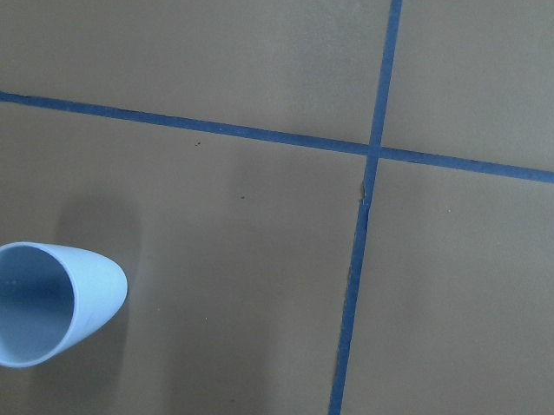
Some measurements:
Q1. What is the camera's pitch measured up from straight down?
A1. Approximately 6°

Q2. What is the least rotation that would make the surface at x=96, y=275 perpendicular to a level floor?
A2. Approximately 7°

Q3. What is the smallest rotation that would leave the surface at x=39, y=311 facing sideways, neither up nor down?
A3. Approximately 13°

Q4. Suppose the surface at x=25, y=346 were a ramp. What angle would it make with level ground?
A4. Approximately 82°

